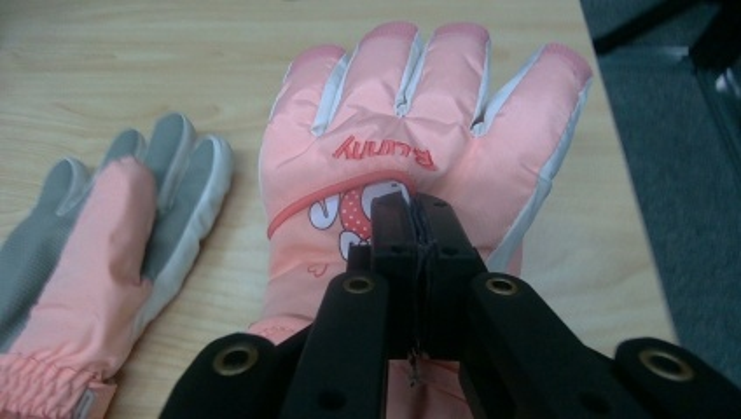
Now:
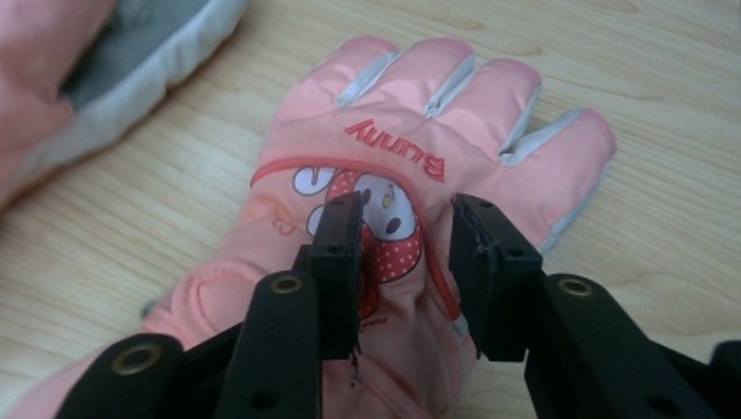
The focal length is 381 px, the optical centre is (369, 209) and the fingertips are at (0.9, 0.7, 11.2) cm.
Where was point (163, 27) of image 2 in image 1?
[187, 206]
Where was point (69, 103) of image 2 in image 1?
[147, 280]
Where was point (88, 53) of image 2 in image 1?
[148, 243]
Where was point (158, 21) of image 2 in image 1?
[182, 203]
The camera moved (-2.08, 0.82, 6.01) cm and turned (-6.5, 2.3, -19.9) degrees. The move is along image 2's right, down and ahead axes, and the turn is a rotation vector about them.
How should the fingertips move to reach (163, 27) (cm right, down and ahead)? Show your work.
In image 1: (187, 206)
Lens distortion: small
With the camera's turn undone = (187, 206) rotated by (6.5, -2.3, 19.9) degrees = (185, 96)
Shift in y = 96 − 27 = 69 px
Pixels from centre = 96 − 209 = -113 px
Depth = (focal length × move down − pixels from centre × move ahead) ÷ shift = (381 × 0.82 − (-113) × 6.01) ÷ 69 = (312.42 − (-679.13)) ÷ 69 = 991.55 ÷ 69 = 14.4 cm
Right of the camera ≈ -7.9 cm
Down from the camera ≈ -7.0 cm
From the fingertips = (right, down, depth) − fingertips = (-7.9, -7.0, 14.4) − (0.9, 0.7, 11.2) = (-8.8, -7.7, 3.2) cm
Between the fingers? no
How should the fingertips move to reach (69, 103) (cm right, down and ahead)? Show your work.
In image 1: (147, 280)
Lens distortion: small
With the camera's turn undone = (147, 280) rotated by (6.5, -2.3, 19.9) degrees = (123, 154)
Shift in x = 123 − 69 = 54 px
Pixels from centre = 123 − 369 = -246 px
Depth = (focal length × move right − pixels from centre × move ahead) ÷ shift = (381 × (-2.08) − (-246) × 6.01) ÷ 54 = (-792.48 − (-1478.46)) ÷ 54 = 685.98 ÷ 54 = 12.7 cm
Right of the camera = (x − centre x) × depth ÷ focal length = (69 − 369) × 12.7 ÷ 381 = -10.0 cm
Down from the camera = (y − centre y) × depth ÷ focal length = (103 − 209) × 12.7 ÷ 381 = -3.5 cm
From the fingertips = (right, down, depth) − fingertips = (-10.0, -3.5, 12.7) − (0.9, 0.7, 11.2) = (-10.9, -4.2, 1.5) cm
Between the fingers? no
